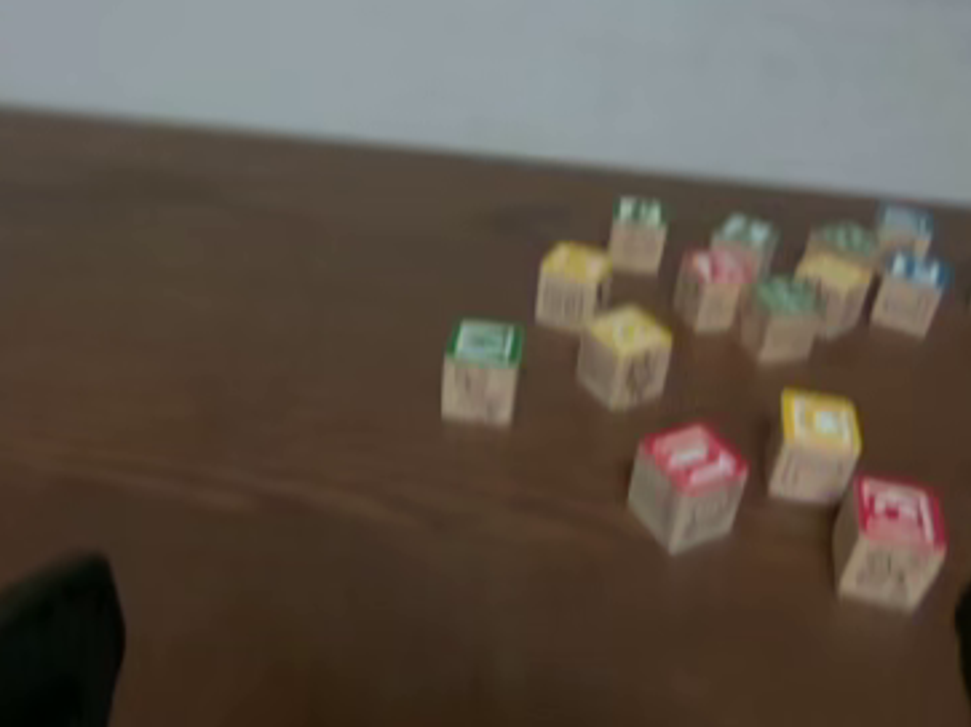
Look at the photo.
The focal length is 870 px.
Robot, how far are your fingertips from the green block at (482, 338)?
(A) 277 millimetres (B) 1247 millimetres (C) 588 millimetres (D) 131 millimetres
A
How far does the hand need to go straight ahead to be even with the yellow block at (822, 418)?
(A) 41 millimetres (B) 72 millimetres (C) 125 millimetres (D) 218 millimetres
D
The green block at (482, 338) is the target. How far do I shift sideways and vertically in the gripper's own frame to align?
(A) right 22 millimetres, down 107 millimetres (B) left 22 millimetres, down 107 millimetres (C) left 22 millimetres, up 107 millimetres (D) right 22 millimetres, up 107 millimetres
B
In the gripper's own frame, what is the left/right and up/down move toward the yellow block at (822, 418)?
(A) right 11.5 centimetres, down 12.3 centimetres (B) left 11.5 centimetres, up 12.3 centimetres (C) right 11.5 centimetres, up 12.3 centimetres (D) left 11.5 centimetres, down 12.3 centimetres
A
